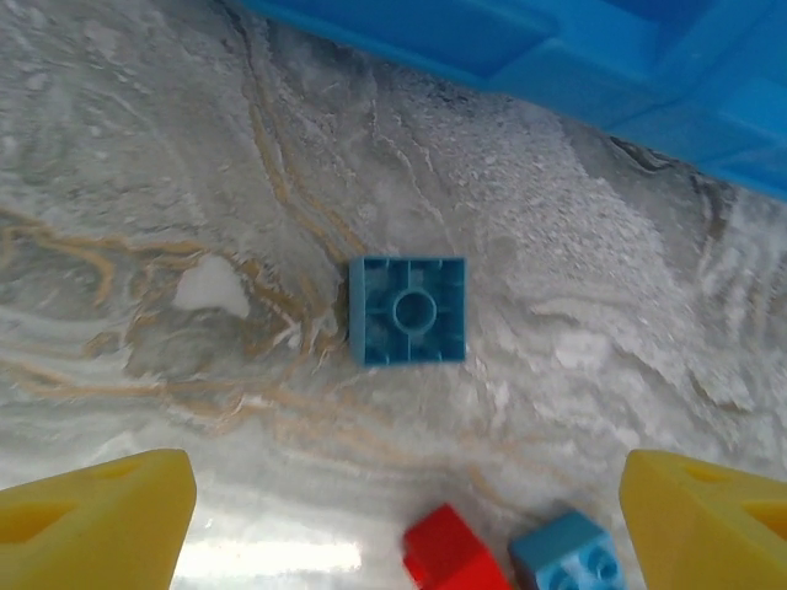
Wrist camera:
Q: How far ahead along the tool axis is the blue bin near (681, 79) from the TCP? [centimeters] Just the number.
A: 6.5
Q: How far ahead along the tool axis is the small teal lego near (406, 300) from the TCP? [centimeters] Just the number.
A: 6.1
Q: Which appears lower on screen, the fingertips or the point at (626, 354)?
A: the fingertips
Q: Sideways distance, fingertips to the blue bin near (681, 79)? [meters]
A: right: 0.070
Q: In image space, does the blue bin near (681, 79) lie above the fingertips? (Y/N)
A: Y
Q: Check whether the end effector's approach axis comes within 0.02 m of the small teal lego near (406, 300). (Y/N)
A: Y
